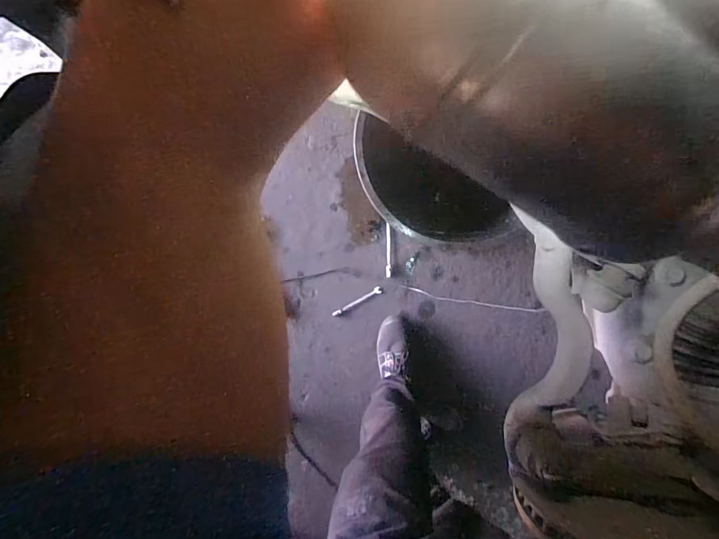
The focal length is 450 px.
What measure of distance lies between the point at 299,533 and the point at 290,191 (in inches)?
40.75

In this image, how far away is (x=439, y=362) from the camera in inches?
54.51

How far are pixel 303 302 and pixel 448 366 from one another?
492mm

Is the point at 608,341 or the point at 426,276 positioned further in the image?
the point at 426,276

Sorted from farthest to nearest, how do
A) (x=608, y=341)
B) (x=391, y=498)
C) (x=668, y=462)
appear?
(x=391, y=498) > (x=608, y=341) > (x=668, y=462)

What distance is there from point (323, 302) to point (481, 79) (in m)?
1.306

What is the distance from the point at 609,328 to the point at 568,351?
0.160 m

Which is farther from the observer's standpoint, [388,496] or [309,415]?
[309,415]

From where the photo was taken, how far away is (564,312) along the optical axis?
33.1 cm

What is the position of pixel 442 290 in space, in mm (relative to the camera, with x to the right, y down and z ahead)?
(259, 65, 1389)

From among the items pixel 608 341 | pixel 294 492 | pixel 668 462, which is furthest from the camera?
pixel 294 492

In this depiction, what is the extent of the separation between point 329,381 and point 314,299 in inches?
10.21

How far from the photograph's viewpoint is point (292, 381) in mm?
1426

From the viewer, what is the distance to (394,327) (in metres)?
1.341

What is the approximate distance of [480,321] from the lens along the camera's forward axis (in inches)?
53.76

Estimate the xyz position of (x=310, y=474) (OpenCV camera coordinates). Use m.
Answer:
(-0.152, 0.637, 1.393)

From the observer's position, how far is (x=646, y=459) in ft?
1.114

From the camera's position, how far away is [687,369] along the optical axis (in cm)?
35.3

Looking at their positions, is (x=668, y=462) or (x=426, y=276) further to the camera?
(x=426, y=276)

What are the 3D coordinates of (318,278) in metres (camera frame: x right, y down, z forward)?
(-0.127, 0.029, 1.417)

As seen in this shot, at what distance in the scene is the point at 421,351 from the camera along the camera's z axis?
1.392 metres

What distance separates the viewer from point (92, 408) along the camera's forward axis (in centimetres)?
15.9

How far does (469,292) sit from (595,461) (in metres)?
1.032
